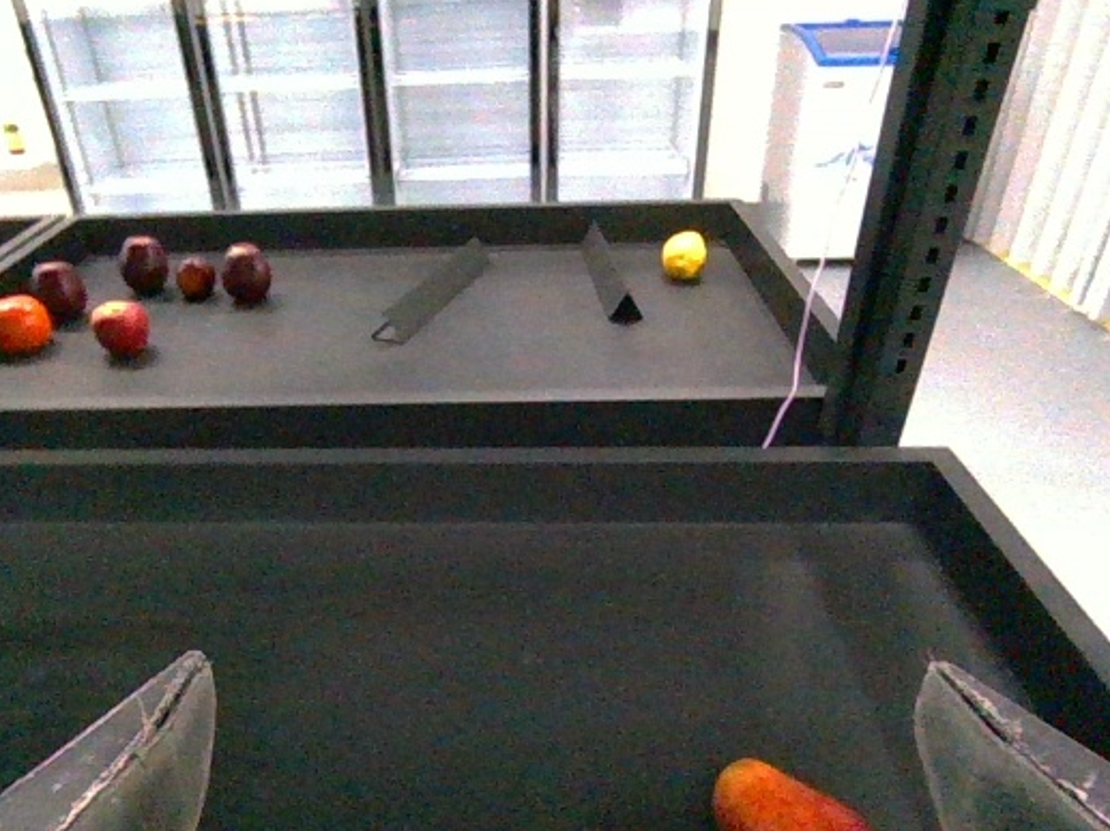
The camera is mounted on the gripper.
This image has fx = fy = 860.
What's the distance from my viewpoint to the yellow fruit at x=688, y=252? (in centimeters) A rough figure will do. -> approximately 134 cm
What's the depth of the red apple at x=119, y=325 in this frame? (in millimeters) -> approximately 1147 mm
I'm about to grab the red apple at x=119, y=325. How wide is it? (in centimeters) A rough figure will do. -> approximately 7 cm
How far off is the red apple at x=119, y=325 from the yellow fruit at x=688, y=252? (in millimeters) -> approximately 844 mm
